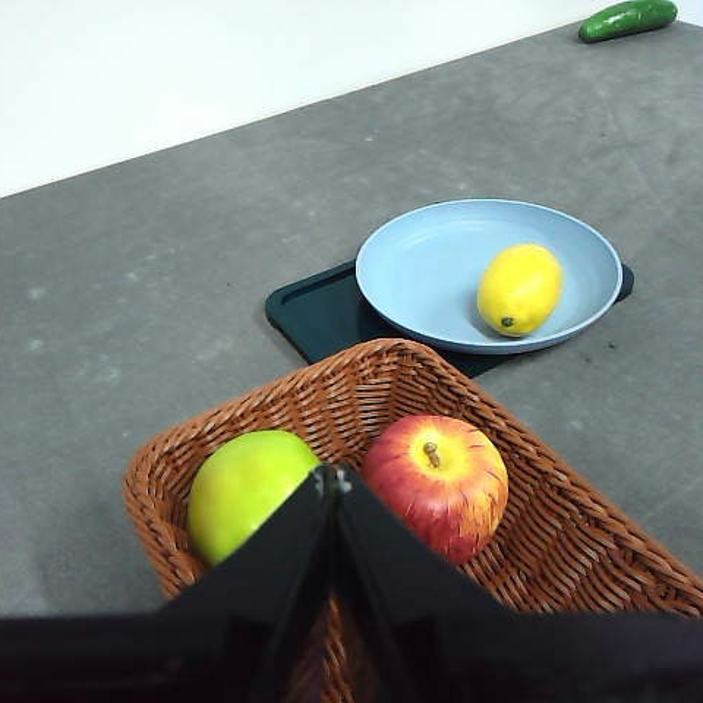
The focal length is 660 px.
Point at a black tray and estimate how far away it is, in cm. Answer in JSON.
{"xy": [322, 314], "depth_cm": 53.3}
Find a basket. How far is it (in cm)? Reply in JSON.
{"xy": [563, 552], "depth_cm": 33.0}
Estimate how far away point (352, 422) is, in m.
0.419
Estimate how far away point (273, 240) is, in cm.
62.0
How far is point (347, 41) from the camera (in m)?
0.828
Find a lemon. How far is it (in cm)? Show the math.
Pixel: (520, 284)
Edges: (492, 325), (548, 250)
Apparent size = sqrt((548 - 492)^2 + (325 - 250)^2) = 94 px
Actual size ≈ 6.8 cm
Distance from the camera = focal length * actual size / apparent size = 660 * 6.8 / 94 = 47.7 cm
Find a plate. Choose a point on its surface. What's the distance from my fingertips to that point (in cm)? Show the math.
Where the fingertips would meet: pixel (331, 486), depth ≈ 13.3 cm
Plate: pixel (423, 264), depth ≈ 57.0 cm
Forward = object depth - fingertip depth = 57.0 - 13.3 = 43.7 cm
Right of the fingertips ≈ 7.9 cm
Down from the fingertips ≈ -10.3 cm
Straight-line distance = sqrt(forward^2 + right^2 + down^2) = sqrt(43.7^2 + 7.9^2 + (-10.3)^2) = 45.6 cm
